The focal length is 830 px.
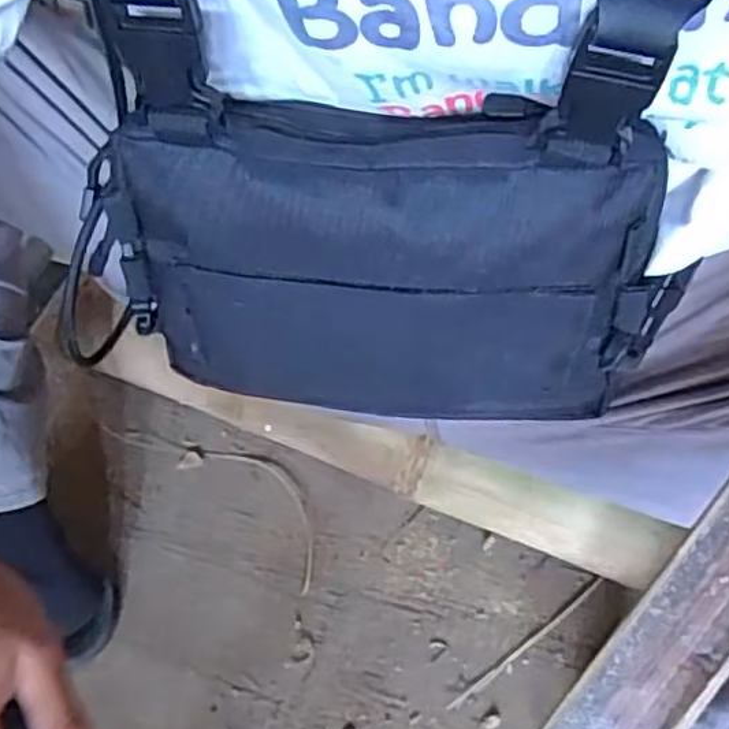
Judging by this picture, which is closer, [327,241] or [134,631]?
[327,241]

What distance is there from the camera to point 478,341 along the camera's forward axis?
0.38 m

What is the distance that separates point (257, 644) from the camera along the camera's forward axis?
24.43 inches

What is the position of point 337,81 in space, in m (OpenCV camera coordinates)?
(-0.012, -0.120, 0.344)

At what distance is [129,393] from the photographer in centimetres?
76.3

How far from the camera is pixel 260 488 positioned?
0.69m

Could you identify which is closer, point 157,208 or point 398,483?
point 157,208

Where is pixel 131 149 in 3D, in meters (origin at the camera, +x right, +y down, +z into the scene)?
(-0.099, -0.092, 0.351)

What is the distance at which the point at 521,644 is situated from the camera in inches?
24.12

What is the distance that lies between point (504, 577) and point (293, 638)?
0.16 m

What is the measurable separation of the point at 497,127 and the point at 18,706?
30.6cm

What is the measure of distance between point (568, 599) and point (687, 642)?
1.089 feet

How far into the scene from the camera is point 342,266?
357 millimetres

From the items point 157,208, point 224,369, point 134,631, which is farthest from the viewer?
point 134,631

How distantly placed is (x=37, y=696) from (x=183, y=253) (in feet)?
0.63

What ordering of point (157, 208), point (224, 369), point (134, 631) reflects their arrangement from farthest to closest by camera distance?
point (134, 631) → point (224, 369) → point (157, 208)

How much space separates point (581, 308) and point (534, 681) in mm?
343

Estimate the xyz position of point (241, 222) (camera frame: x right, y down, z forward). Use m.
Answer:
(-0.053, -0.061, 0.354)

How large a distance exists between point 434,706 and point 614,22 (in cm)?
48.0

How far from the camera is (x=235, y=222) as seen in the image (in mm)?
354

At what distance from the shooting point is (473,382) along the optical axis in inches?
16.16

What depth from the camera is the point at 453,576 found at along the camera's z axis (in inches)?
25.38

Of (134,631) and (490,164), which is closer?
(490,164)
